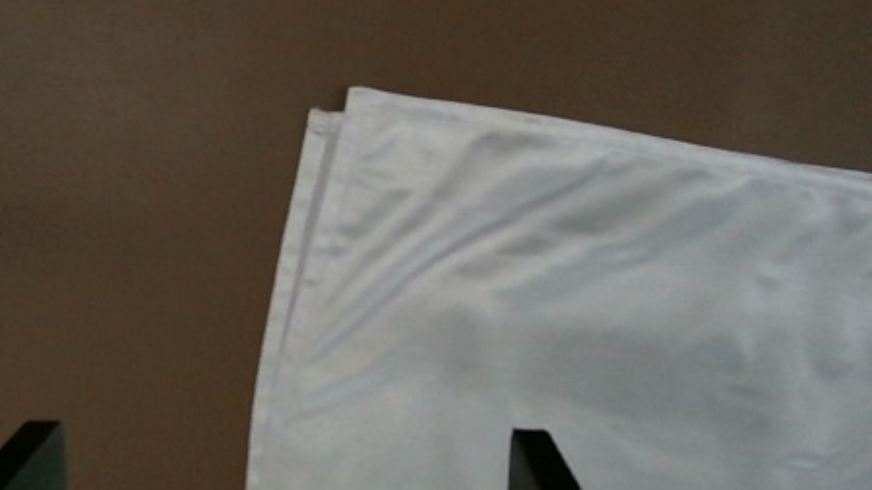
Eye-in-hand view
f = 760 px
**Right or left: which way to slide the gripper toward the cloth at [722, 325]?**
right

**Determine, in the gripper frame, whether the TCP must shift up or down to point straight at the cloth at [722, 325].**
down

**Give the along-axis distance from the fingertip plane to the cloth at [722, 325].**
8.8 inches

